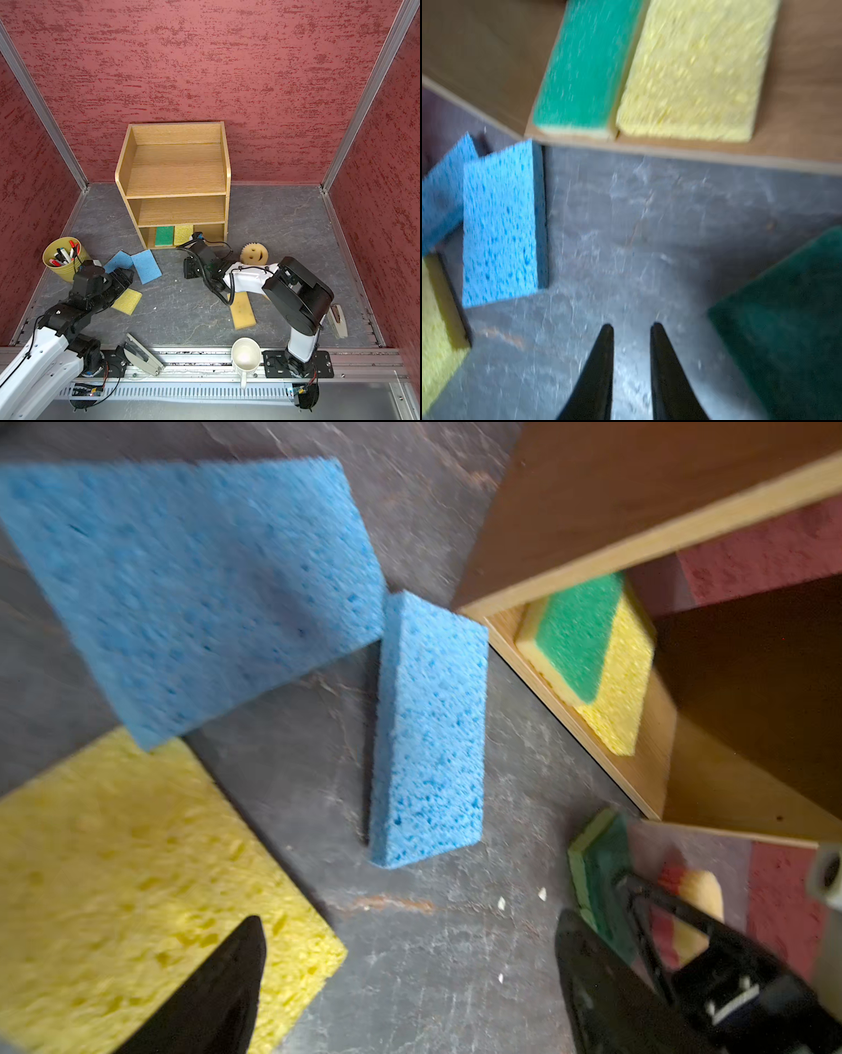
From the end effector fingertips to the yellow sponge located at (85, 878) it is 9.8 centimetres.
